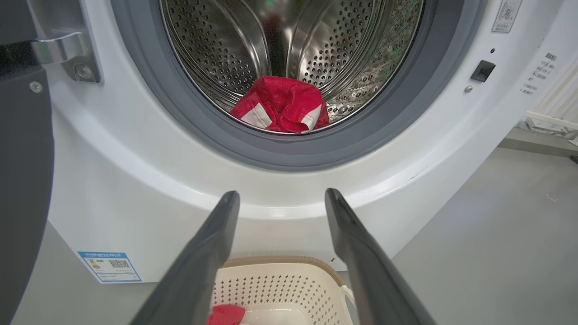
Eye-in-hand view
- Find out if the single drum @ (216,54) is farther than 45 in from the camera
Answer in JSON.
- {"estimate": false}
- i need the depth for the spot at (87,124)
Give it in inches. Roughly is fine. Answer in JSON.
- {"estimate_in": 8}
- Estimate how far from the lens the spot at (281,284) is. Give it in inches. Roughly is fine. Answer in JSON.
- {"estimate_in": 15}
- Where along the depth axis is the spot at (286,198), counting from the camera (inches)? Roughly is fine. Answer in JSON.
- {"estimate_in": 12}
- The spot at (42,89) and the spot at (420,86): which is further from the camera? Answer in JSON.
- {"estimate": "spot at (420,86)"}
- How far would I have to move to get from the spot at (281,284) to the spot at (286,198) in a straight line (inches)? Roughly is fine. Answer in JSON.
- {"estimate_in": 7}
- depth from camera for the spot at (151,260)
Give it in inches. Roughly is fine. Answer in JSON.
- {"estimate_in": 13}
